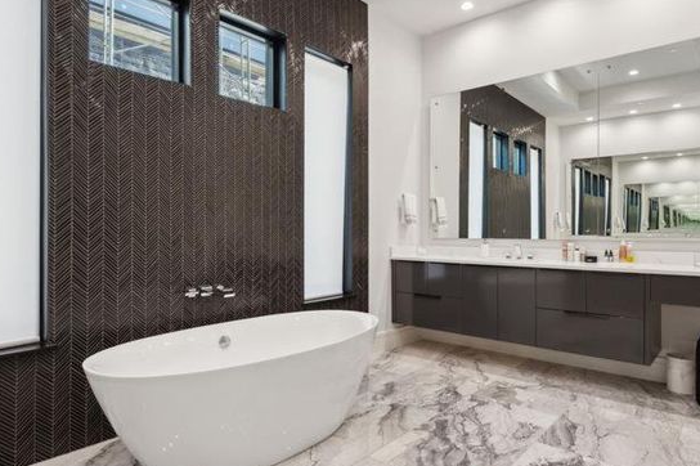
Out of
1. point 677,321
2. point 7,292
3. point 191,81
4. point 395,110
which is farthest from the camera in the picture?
point 395,110

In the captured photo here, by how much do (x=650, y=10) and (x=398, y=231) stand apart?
7.85ft

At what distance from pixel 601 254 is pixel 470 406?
1521 millimetres

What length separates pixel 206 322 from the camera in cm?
272

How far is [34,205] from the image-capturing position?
216cm

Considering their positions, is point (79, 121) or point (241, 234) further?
point (241, 234)

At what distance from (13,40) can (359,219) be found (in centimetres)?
238

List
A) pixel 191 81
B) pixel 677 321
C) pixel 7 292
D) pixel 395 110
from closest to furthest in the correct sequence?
pixel 7 292
pixel 191 81
pixel 677 321
pixel 395 110

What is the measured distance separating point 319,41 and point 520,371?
281 cm

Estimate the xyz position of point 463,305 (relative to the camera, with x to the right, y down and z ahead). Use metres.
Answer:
(0.86, 0.55, 3.53)

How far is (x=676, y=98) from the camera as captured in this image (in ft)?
10.1

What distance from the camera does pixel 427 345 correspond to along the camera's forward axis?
13.8ft

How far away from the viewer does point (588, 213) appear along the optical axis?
3429 mm

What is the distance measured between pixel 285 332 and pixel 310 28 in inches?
83.2

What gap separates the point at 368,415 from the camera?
2629 millimetres

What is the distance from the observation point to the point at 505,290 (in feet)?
10.8

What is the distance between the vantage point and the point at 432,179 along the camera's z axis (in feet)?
14.0

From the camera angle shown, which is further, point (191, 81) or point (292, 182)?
point (292, 182)

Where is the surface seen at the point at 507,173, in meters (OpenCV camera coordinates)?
(1.29, -0.49, 3.84)

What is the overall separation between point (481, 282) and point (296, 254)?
1.36 metres

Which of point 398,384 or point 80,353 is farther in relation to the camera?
point 398,384

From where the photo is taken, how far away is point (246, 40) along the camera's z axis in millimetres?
3119

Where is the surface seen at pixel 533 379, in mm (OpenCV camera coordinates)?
(1276, 1016, 3256)
